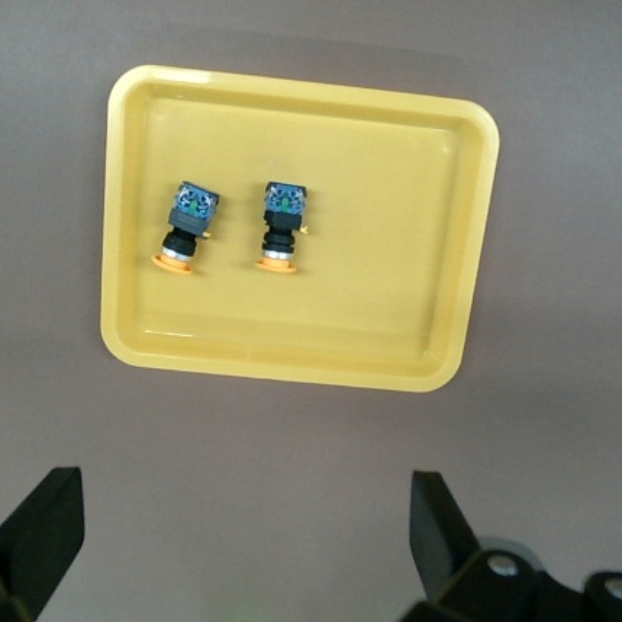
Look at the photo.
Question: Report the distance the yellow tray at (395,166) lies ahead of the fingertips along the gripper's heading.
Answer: 36.5 centimetres

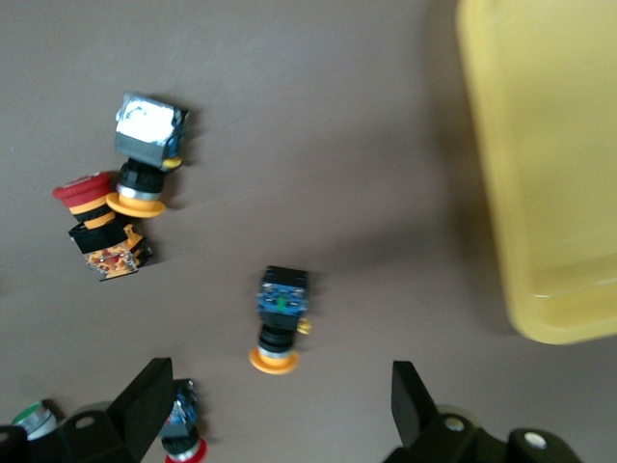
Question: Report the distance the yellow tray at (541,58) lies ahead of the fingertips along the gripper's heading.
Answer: 8.9 centimetres

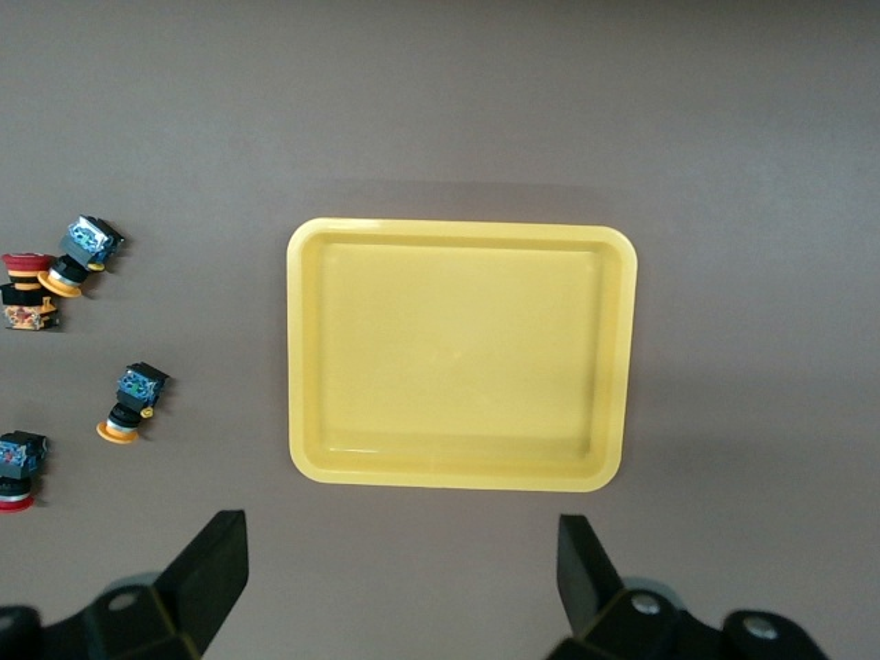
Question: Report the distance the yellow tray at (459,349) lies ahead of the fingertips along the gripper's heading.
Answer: 38.8 centimetres

